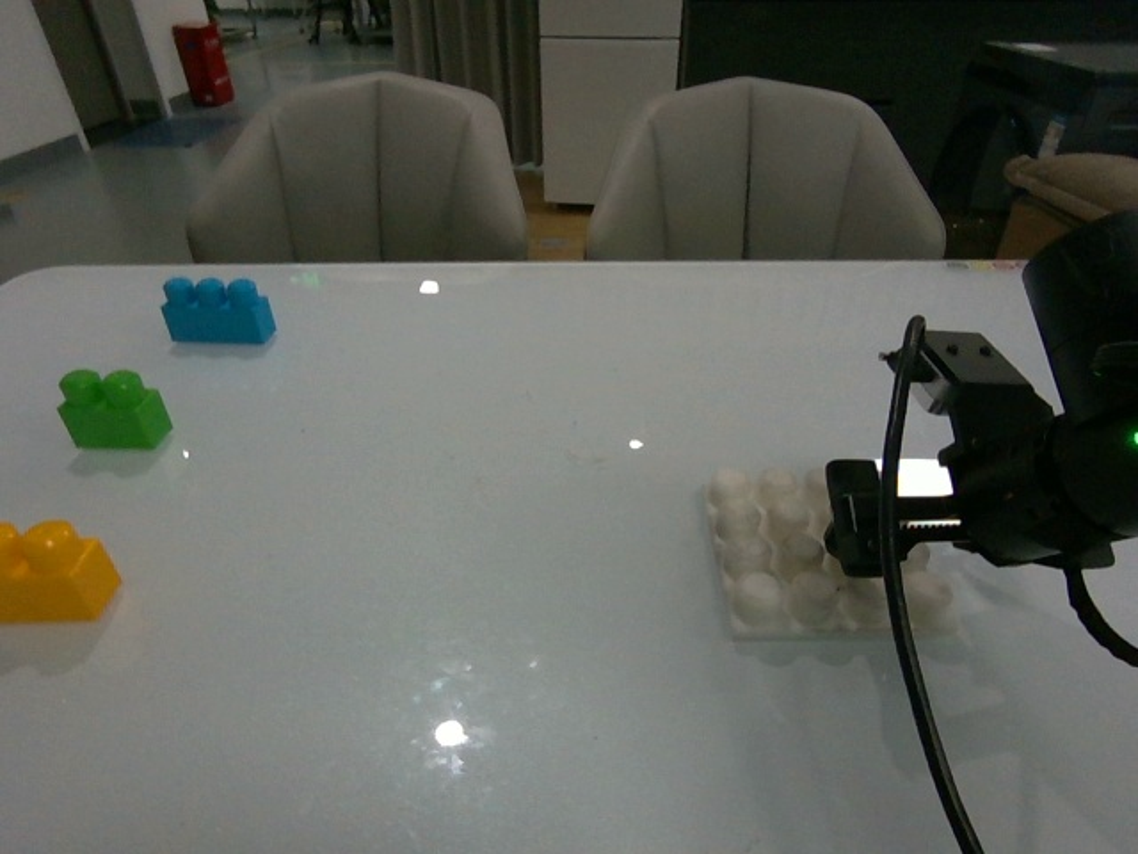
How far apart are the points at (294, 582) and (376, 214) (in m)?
0.732
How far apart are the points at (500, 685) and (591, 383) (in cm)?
29.7
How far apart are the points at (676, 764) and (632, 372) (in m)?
0.348
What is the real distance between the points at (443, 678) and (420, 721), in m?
0.030
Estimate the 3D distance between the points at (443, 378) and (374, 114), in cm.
59.0
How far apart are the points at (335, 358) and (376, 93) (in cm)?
51.7
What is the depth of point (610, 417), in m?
0.574
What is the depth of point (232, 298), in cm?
65.9
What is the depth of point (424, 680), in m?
0.378
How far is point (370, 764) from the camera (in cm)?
34.3
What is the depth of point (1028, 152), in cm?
169.0
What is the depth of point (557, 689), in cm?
37.4
